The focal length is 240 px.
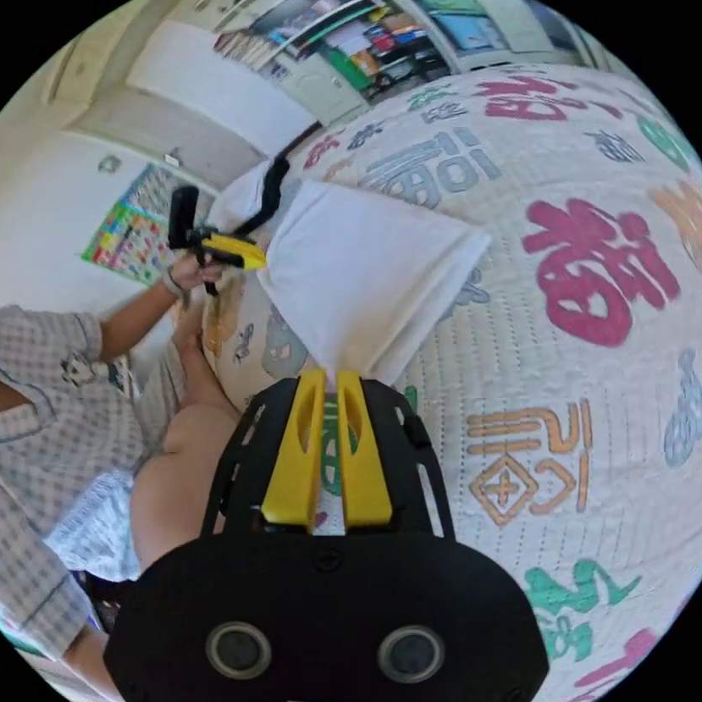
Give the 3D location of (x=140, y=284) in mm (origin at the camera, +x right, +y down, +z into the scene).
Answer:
(-1267, -452, 1076)

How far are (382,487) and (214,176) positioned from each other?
7.891 ft

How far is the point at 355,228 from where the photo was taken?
232 millimetres

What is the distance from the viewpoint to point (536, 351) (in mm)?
121

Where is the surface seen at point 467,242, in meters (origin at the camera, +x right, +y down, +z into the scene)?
(0.091, -0.085, 0.164)

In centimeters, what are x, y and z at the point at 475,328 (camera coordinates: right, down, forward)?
(8.3, -1.7, 14.9)

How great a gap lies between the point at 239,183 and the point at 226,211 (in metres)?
0.079

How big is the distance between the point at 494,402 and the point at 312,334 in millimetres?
165

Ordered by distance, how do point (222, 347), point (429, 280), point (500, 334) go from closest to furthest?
1. point (500, 334)
2. point (429, 280)
3. point (222, 347)

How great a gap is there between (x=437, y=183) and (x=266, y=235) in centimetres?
34.3

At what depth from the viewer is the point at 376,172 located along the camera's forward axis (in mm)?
256

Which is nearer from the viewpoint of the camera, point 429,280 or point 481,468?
point 481,468

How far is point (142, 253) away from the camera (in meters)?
1.081

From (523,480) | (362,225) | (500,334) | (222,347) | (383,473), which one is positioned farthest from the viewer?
(222,347)

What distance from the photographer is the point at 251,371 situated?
0.302m

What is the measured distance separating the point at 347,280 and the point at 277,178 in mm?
442

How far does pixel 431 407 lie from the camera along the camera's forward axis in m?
0.149

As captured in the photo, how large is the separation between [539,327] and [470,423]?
2.96 inches

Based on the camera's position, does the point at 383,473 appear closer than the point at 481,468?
Yes

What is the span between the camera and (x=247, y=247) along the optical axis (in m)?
0.319

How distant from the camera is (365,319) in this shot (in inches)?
7.75

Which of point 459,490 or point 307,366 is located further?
point 307,366

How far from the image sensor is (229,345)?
0.388m
